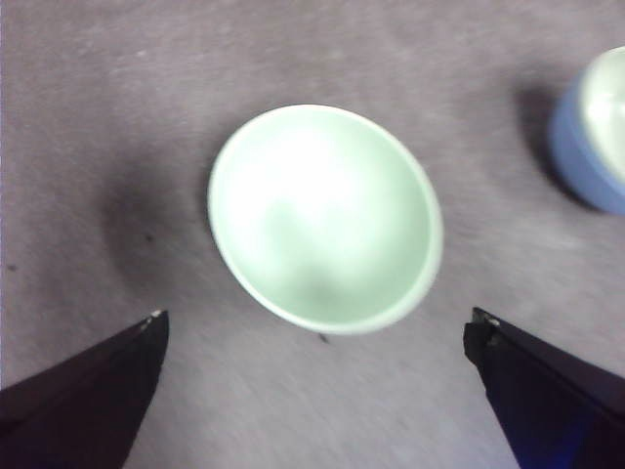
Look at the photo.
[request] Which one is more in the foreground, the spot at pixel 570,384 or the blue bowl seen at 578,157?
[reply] the spot at pixel 570,384
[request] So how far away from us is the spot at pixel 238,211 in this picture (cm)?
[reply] about 27.2 centimetres
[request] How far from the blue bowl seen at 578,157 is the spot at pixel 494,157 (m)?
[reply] about 0.062 metres
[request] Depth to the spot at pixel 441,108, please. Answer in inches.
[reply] about 15.0 inches
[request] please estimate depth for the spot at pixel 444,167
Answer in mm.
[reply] about 360 millimetres
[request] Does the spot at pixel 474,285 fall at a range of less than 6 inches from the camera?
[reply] no
